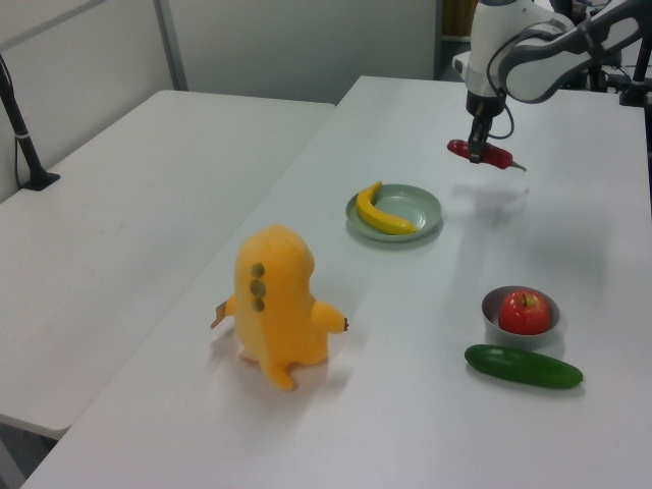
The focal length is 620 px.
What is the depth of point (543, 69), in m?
0.983
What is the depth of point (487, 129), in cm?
124.0
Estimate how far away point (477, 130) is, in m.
1.220
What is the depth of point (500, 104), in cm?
118.6
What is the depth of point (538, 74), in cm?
98.9
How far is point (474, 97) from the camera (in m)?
1.182
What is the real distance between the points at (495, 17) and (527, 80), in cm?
13.2
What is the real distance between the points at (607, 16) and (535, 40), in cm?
12.5
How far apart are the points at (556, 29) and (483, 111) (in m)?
0.207
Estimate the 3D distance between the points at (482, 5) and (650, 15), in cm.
27.1
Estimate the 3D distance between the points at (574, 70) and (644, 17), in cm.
11.9
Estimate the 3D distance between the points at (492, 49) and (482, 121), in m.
0.163
